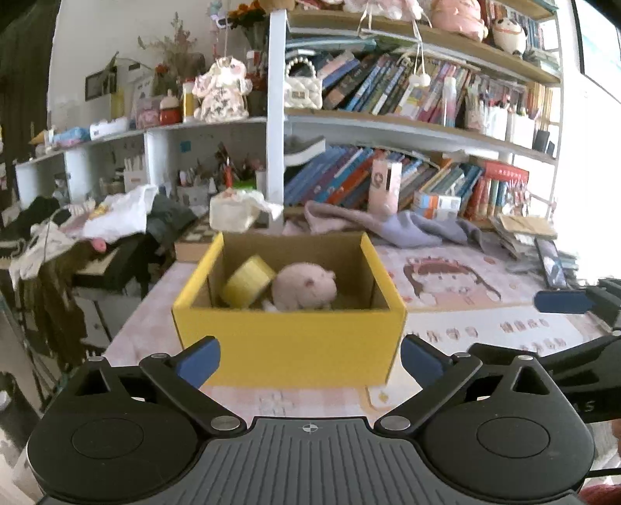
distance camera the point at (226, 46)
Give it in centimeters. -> The camera is 69 centimeters from the point at (226, 46).
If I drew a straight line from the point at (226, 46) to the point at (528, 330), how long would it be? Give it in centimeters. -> roughly 109 centimeters
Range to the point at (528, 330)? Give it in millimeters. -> That's 410 millimeters.
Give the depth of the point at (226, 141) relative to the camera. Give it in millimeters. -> It's 926 millimeters away.
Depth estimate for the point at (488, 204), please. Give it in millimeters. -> Somewhere near 879 millimeters.
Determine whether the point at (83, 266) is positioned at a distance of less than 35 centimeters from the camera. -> no
